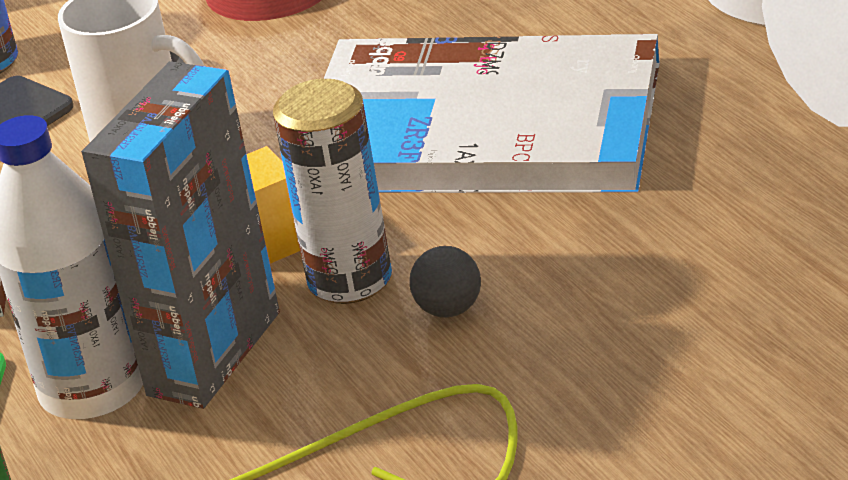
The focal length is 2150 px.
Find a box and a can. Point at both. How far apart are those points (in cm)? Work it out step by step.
Box: pixel (183, 231), depth ≈ 119.3 cm
Can: pixel (333, 190), depth ≈ 125.7 cm
Difference across the image ≈ 8.4 cm
Depth difference = 125.7 − 119.3 = 6.4 cm
Total distance = √(difference across the image² + depth difference²) = √(8.4² + 6.4²) = 10.6 cm
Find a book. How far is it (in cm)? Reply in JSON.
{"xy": [505, 111], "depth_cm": 141.7}
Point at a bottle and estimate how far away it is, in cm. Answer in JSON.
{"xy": [61, 280], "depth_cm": 119.6}
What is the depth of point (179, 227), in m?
1.189
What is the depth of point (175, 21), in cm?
161.9
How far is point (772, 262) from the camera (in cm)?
129.1
